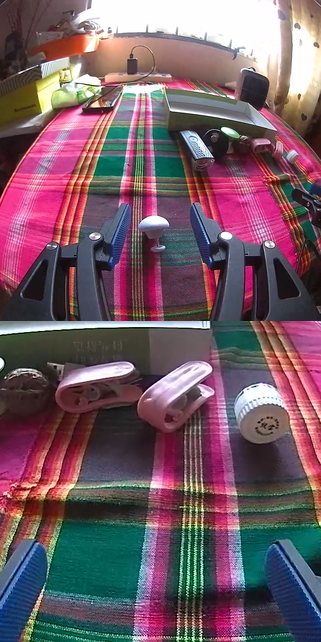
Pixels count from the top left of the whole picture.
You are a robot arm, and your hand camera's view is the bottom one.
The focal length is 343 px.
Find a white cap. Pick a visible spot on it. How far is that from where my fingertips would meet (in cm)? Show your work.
Where the fingertips would meet: at (156, 549), depth ~ 12.9 cm
White cap: at (260, 413), depth ~ 15.9 cm
Forward = object depth - fingertip depth = 15.9 - 12.9 = 3.0 cm
Right of the fingertips ~ 5.1 cm
Down from the fingertips ~ -5.7 cm
Straight-line distance = sqrt(forward**2 + right**2 + down**2) = sqrt(3.0**2 + 5.1**2 + (-5.7)**2) = 8.2 cm
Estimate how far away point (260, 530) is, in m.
0.136
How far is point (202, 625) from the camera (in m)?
0.109
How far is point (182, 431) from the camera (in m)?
0.183
